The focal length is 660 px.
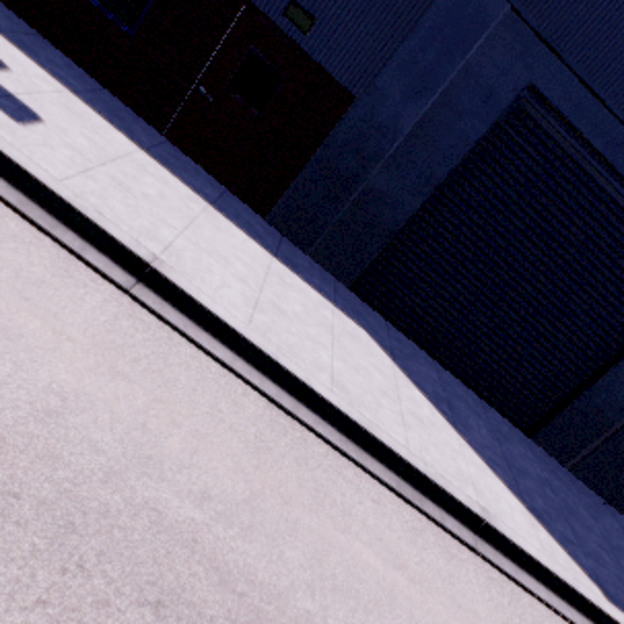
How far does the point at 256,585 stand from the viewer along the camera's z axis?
447cm

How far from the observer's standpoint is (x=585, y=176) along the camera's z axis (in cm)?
1244

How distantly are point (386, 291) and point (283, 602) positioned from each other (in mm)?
9130

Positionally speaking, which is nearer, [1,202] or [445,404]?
[1,202]

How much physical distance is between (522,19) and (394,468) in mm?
7564

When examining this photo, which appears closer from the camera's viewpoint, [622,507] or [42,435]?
[42,435]

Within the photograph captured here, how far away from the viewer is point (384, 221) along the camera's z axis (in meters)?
12.4

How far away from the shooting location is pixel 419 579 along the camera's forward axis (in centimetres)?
618

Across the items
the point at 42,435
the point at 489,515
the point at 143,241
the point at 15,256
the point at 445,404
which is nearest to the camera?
the point at 42,435

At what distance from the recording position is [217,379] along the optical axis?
6.66 m

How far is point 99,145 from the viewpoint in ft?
30.0

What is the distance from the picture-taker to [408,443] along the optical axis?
824 cm

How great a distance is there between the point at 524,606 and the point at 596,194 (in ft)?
25.8

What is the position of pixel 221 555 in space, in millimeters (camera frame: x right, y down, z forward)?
(-654, 1754, 4485)

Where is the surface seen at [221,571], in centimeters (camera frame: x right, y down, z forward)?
(-64, 182, 434)

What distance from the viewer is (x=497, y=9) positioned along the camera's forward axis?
36.8ft

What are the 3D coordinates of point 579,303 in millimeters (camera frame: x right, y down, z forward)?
(5094, -43, 13129)

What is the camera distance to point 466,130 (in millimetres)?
11949

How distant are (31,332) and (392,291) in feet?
29.1

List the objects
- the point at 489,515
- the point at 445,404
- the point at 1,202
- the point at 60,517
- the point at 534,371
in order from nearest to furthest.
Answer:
the point at 60,517
the point at 1,202
the point at 489,515
the point at 445,404
the point at 534,371

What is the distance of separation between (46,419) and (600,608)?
297 inches

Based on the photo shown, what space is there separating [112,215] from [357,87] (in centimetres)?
580

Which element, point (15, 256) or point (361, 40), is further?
point (361, 40)
